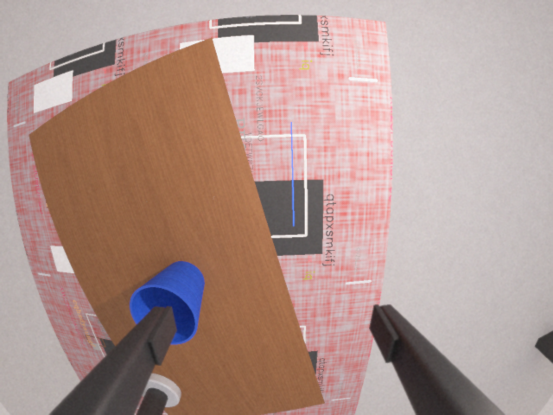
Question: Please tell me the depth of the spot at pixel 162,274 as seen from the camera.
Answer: Judging by eye, the spot at pixel 162,274 is 30.8 cm from the camera.

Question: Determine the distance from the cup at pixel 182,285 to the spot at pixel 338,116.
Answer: Taking depth into account, the cup at pixel 182,285 and the spot at pixel 338,116 are 27.8 cm apart.

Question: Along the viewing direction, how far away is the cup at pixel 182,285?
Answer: From the viewpoint of this photo, the cup at pixel 182,285 is 29.5 cm away.

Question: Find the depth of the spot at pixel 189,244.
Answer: Along the camera's viewing axis, the spot at pixel 189,244 is 36.0 cm out.

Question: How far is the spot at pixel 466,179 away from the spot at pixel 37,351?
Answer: The spot at pixel 466,179 and the spot at pixel 37,351 are 338.5 cm apart.

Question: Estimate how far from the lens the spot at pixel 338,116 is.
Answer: The scene depth at the spot at pixel 338,116 is 32.3 cm.

